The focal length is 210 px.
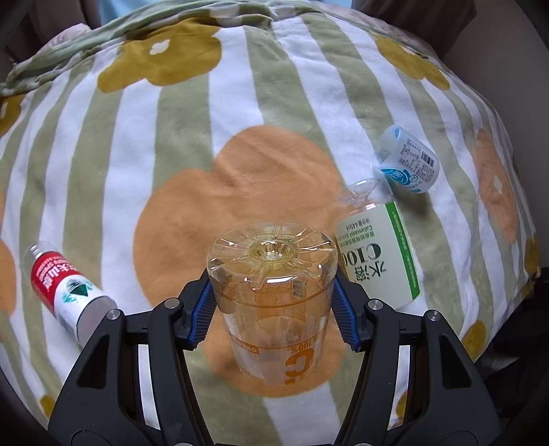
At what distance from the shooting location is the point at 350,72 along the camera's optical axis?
28.4cm

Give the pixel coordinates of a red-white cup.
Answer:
(65,292)

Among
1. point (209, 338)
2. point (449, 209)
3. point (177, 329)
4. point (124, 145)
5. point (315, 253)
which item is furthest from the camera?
point (449, 209)

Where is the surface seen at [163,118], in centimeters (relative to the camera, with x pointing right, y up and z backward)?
(-14.2, 11.8, -22.7)

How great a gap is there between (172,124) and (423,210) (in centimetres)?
34.6

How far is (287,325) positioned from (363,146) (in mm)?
245

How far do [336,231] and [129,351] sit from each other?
0.166 m

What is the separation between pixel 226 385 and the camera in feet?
0.470

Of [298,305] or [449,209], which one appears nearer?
[298,305]

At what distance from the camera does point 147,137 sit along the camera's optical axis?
21.7 centimetres

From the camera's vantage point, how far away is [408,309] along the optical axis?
0.183m

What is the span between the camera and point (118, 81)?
0.231 metres

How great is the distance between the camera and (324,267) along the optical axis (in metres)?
0.083

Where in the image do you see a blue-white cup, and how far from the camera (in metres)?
(408,161), 0.197 metres

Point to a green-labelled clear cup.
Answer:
(381, 254)

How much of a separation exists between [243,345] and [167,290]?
0.403 feet

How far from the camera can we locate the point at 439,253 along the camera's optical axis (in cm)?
21.1

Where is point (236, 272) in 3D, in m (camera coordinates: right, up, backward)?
(-0.015, -0.024, -0.078)

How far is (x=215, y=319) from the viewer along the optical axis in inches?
6.63

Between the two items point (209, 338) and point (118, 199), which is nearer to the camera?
point (209, 338)
